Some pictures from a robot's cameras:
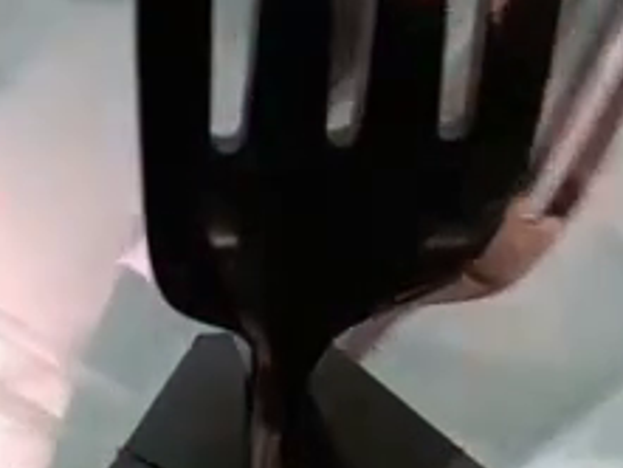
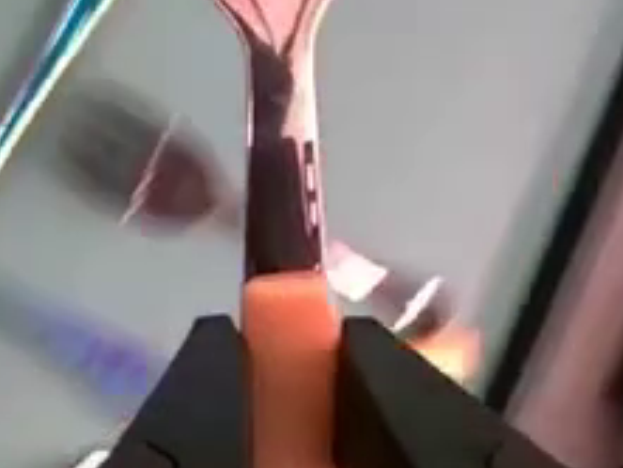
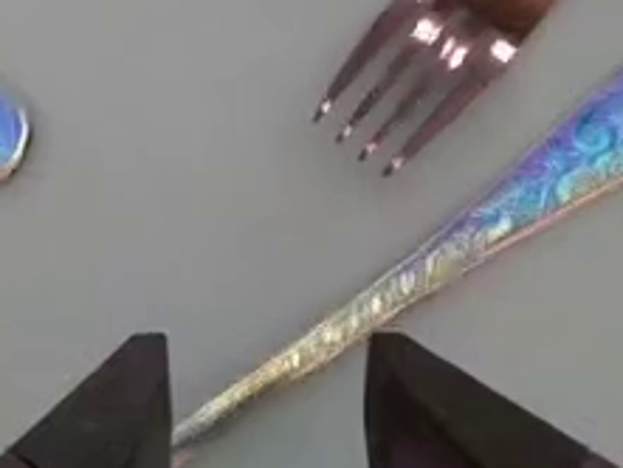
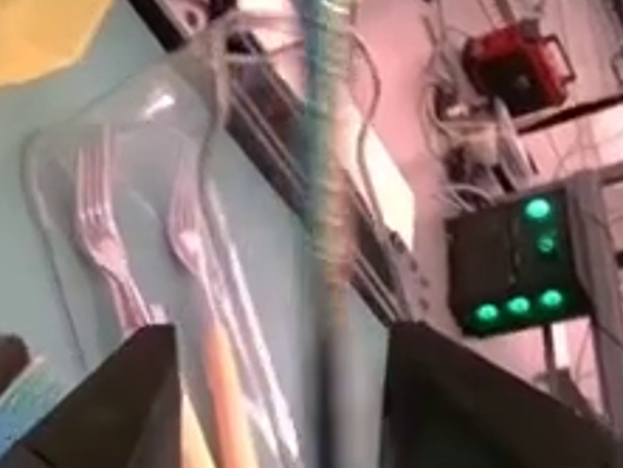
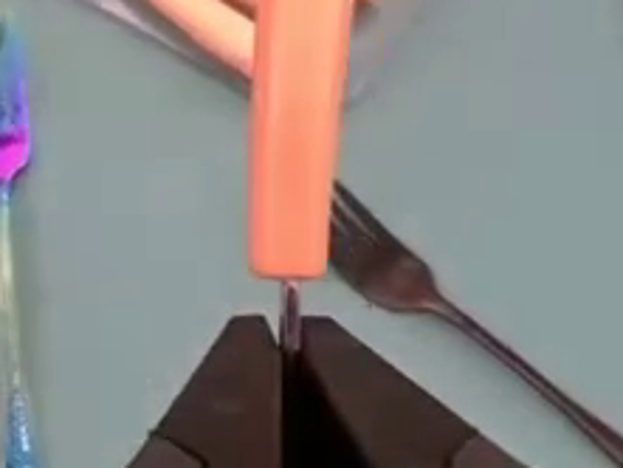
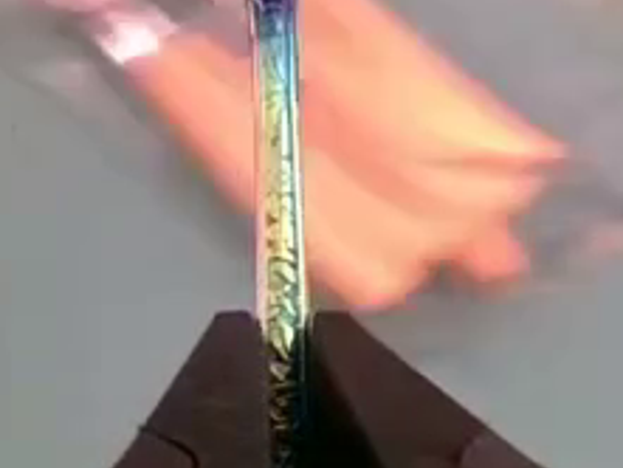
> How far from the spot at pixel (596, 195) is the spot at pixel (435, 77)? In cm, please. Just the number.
7.4
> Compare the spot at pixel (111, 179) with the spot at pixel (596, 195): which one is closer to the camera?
spot at pixel (111, 179)
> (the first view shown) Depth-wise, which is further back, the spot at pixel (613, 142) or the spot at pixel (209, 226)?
spot at pixel (613, 142)
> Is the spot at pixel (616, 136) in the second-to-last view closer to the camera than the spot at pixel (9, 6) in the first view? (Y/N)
N
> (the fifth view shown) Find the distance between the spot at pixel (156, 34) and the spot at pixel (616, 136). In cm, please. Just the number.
18.6
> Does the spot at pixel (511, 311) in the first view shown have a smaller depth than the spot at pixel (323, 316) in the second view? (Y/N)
N
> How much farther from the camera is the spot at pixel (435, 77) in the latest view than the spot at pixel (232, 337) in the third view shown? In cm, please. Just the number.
14.8
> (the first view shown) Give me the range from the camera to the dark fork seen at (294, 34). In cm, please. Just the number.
8.1
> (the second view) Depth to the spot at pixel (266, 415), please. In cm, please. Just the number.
9.1
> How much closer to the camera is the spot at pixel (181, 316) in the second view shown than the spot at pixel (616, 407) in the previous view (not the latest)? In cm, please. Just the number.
6.4
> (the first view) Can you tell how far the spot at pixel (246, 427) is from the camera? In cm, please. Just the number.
7.7
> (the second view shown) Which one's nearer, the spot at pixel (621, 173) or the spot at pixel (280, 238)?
spot at pixel (280, 238)
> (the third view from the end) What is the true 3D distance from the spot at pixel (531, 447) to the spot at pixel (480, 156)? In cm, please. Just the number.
418.0
